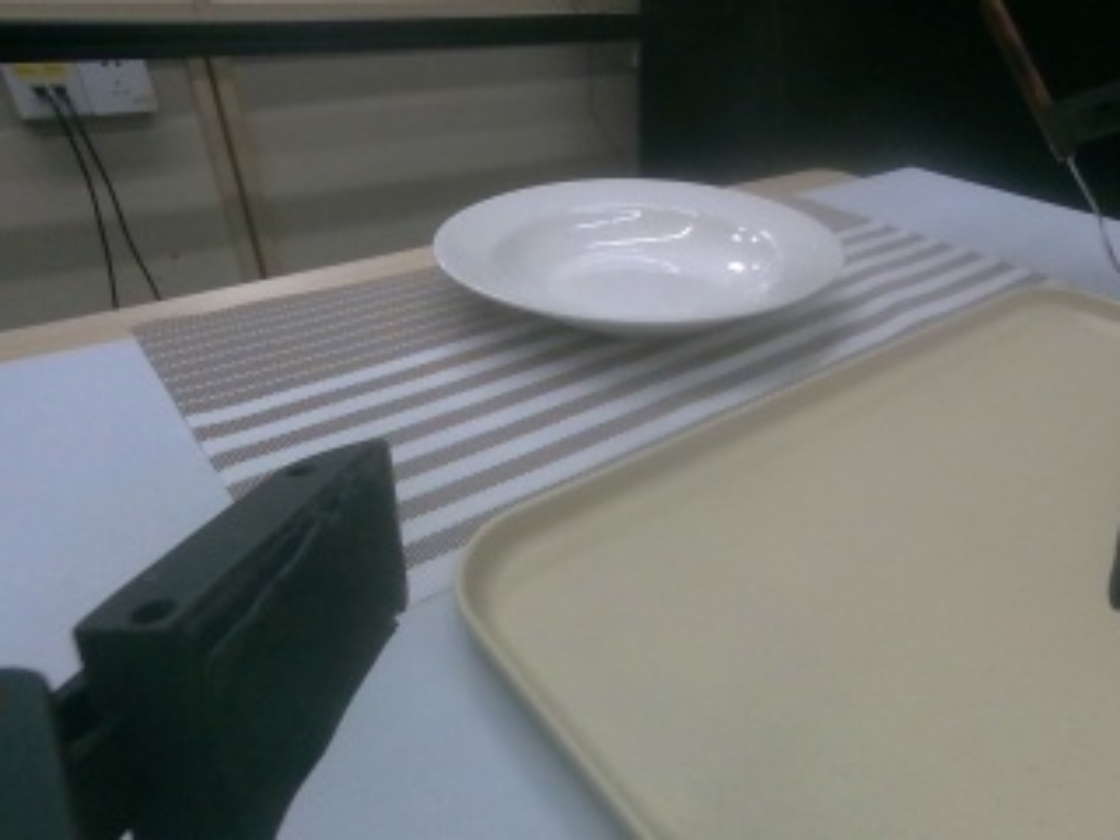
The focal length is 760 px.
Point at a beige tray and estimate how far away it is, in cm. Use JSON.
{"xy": [806, 635], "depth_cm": 21.4}
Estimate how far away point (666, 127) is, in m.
1.515
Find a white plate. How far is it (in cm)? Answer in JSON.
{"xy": [624, 253], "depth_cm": 45.0}
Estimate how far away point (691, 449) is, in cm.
28.1
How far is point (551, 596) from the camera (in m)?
0.223
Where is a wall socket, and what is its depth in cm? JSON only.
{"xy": [110, 85], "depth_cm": 112.7}
